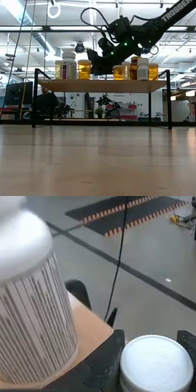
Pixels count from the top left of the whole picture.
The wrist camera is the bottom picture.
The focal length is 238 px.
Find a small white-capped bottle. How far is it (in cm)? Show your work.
Location: (154, 366)
Endpoints: (119, 381), (191, 382)
Span in pixels = sqrt((191 - 119)^2 + (382 - 381)^2) = 72 px
Physical span ≈ 2.4 cm
Depth = focal length * physical span / span in pixels = 238 * 2.4 / 72 = 7.9 cm
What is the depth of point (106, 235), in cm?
255.2
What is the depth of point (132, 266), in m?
2.08
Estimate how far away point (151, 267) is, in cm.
205.5
